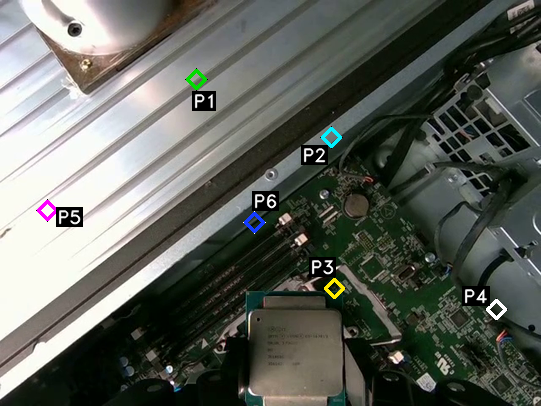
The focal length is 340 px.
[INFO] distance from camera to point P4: 0.277 meters
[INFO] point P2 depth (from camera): 0.138 meters
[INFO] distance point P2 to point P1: 0.208 meters
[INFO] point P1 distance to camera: 0.303 meters
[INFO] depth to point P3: 0.274 meters
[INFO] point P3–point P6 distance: 0.085 meters
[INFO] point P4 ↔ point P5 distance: 0.397 meters
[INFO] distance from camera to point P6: 0.282 meters
